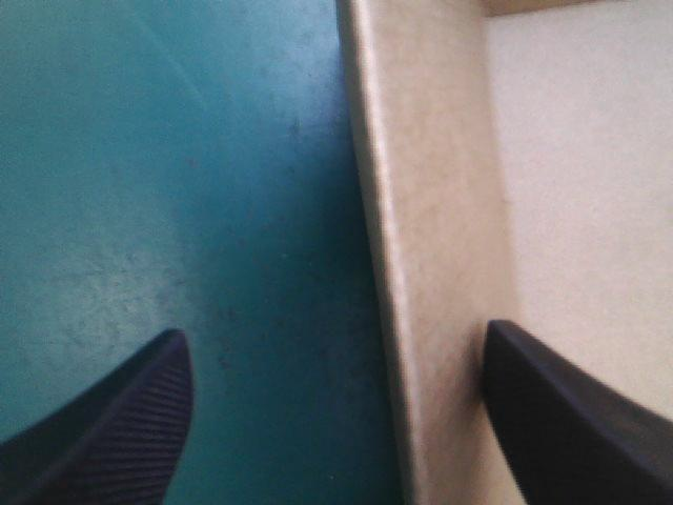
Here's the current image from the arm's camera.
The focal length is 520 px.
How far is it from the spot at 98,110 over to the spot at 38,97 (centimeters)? 2.2 cm
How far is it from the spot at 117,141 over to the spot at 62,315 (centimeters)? 7.2 cm
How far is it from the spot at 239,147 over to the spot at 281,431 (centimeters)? 11.4 cm
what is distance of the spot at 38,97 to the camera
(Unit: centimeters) 18.9 cm
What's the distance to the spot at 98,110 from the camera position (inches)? 7.5 in
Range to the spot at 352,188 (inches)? 7.5 in
